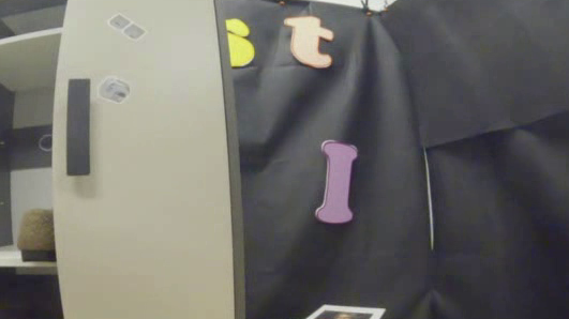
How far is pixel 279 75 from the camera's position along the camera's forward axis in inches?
44.27

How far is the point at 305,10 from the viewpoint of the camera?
125.2cm

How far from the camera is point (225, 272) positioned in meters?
0.461

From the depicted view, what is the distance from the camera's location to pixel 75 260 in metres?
0.348

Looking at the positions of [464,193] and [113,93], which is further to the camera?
[464,193]

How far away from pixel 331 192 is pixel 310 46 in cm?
59.0

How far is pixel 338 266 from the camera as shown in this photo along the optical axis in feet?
3.455

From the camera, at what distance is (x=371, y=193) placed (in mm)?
1120

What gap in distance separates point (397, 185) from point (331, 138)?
28.7 centimetres

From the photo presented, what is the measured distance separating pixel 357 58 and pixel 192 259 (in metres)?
1.063

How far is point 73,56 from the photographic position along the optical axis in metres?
0.395

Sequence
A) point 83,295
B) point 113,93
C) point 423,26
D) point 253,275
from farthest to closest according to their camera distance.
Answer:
point 423,26
point 253,275
point 113,93
point 83,295

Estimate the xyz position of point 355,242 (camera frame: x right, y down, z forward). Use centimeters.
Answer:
(24.1, 29.3, 107.9)

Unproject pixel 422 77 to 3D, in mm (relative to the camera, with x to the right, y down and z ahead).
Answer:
(520, -354, 1157)

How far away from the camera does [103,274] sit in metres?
0.364

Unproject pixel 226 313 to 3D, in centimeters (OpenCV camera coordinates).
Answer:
(-7.6, 25.4, 44.9)

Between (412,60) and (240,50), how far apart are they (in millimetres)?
634

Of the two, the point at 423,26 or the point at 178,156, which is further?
the point at 423,26

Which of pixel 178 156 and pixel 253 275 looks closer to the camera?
pixel 178 156

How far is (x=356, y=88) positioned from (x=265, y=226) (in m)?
0.628

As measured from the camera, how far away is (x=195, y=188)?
1.517ft

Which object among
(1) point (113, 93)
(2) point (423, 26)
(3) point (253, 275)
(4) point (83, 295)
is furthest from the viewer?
(2) point (423, 26)

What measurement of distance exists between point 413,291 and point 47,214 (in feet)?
3.771
